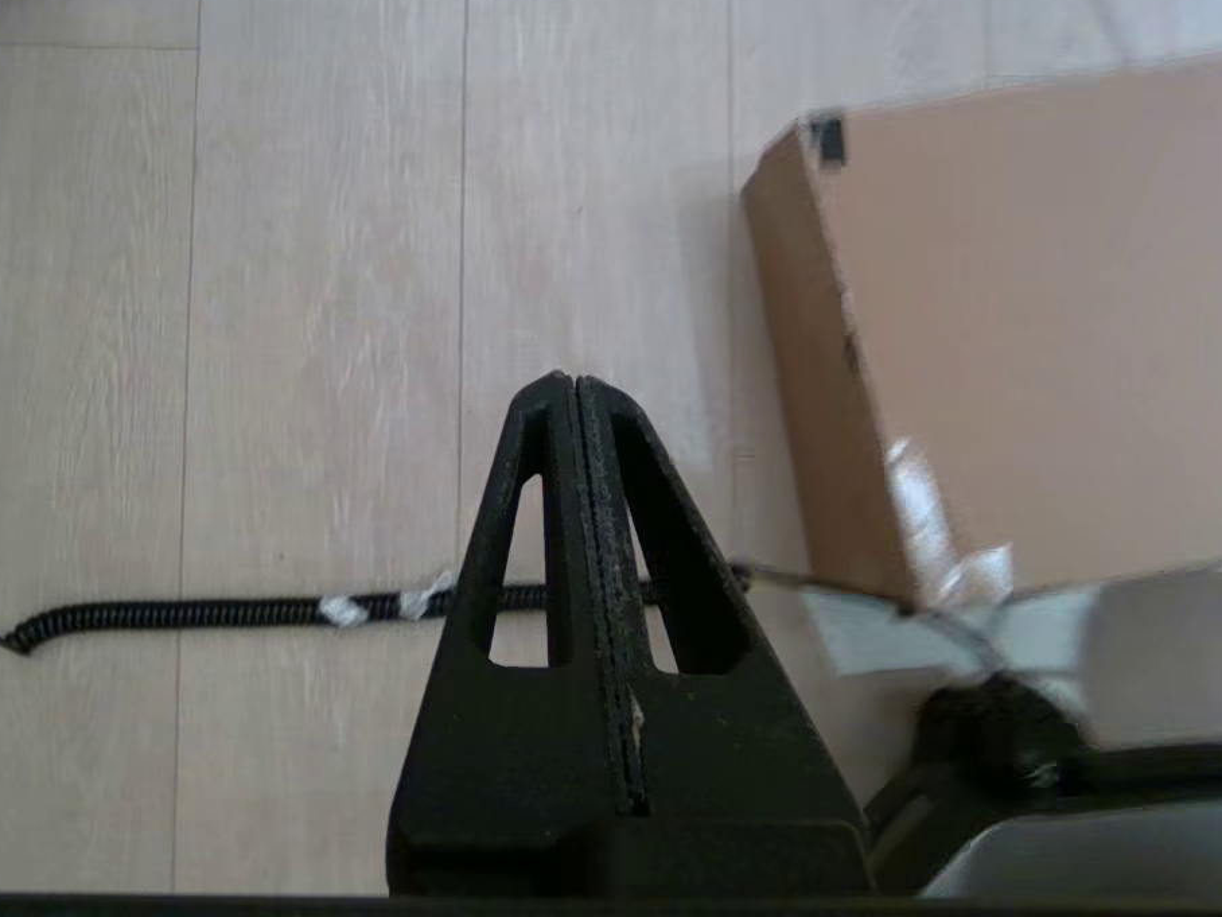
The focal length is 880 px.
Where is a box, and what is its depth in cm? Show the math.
Position in the image: (1055, 252)
Opposite edges: (1033, 86), (1109, 578)
Apparent span = sqrt((1109 - 1033)^2 + (578 - 86)^2) = 498 px
Actual span: about 28.4 cm
Distance from the camera = focal length * actual span / apparent span = 880 * 28.4 / 498 = 50.2 cm
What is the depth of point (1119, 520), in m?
0.489
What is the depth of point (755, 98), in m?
0.639
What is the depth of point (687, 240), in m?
0.637
